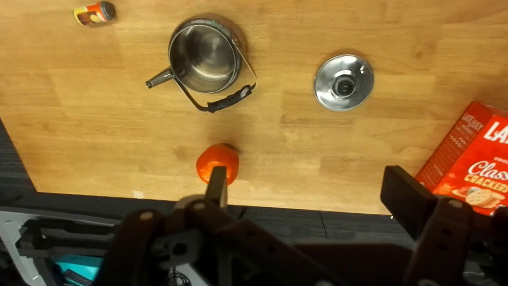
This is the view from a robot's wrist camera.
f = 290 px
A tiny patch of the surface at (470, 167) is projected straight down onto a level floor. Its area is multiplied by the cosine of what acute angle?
5°
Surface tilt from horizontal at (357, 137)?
0°
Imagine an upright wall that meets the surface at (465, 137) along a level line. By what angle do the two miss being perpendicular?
90°
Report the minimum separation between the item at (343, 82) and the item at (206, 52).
98 mm
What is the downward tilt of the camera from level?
58°
